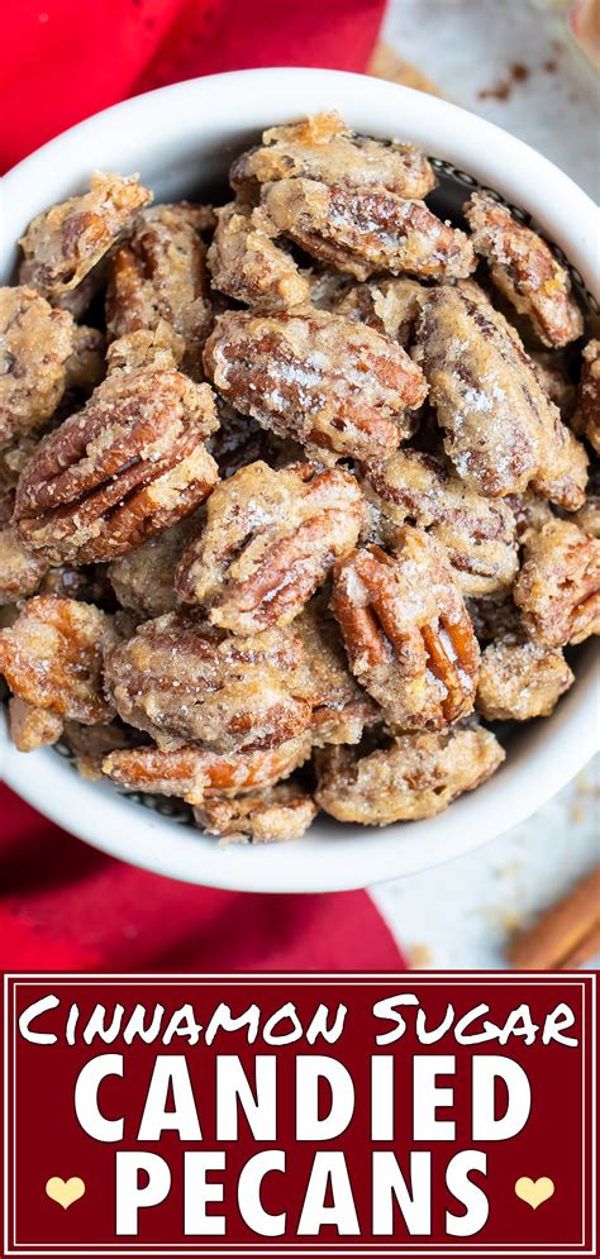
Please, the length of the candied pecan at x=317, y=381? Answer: 0.031 m
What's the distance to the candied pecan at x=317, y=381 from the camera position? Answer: 0.291 m
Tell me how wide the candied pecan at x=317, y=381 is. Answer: 0.018 m
